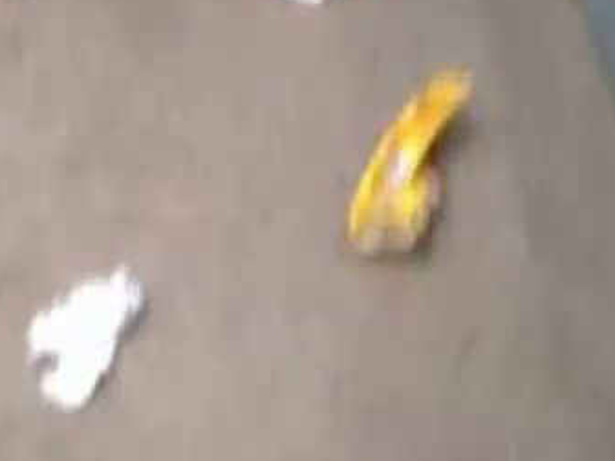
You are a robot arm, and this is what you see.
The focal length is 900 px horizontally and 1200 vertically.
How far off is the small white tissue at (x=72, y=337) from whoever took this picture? Approx. 650 millimeters.
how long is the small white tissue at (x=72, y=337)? Approx. 105 millimeters.
